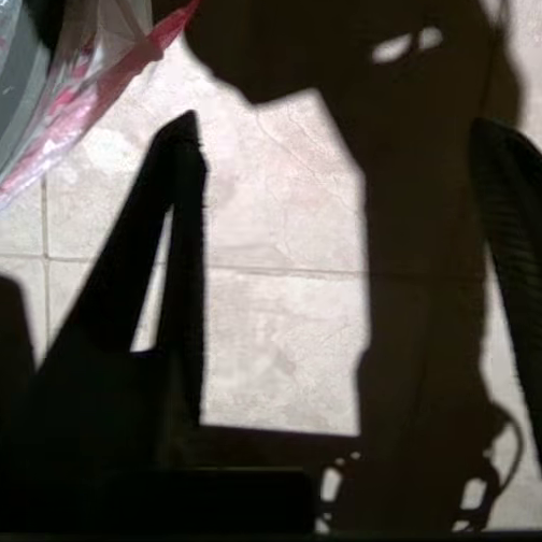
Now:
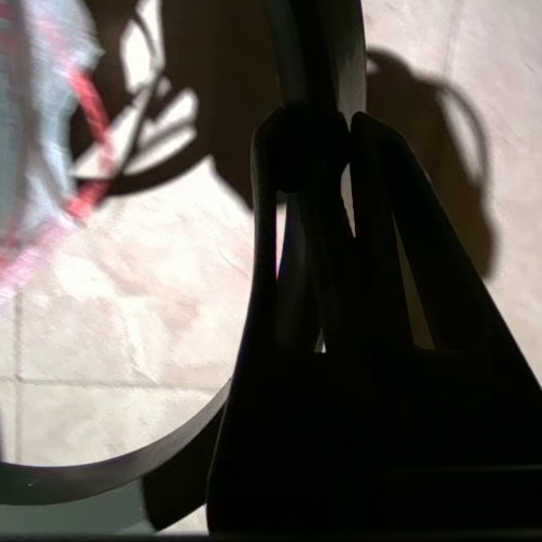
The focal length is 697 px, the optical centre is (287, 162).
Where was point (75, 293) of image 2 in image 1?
[104, 167]
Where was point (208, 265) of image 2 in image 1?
[246, 139]
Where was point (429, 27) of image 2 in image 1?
out of view
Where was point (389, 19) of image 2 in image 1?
out of view
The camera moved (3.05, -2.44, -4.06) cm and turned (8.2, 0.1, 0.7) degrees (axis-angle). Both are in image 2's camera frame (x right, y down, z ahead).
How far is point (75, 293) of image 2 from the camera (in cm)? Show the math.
In image 1: (104, 167)
Lens distortion: small
Corrected for the turn = (104, 167) rotated by (-8.2, -0.1, -0.7) degrees = (101, 270)
Shift in x = 101 − 75 = 26 px
Pixels from centre = 101 − 287 = -186 px
Depth = (focal length × move right − pixels from centre × move ahead) ÷ shift = (697 × 3.05 − (-186) × (-4.06)) ÷ 26 = (2125.85 − 755.16) ÷ 26 = 1370.69 ÷ 26 = 52.7 cm
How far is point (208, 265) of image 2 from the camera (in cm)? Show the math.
In image 1: (246, 139)
Lens distortion: small
Corrected for the turn = (246, 139) rotated by (-8.2, -0.1, -0.7) degrees = (245, 240)
Shift in x = 245 − 208 = 37 px
Pixels from centre = 245 − 287 = -42 px
Depth = (focal length × move right − pixels from centre × move ahead) ÷ shift = (697 × 3.05 − (-42) × (-4.06)) ÷ 37 = (2125.85 − 170.52) ÷ 37 = 1955.33 ÷ 37 = 52.8 cm
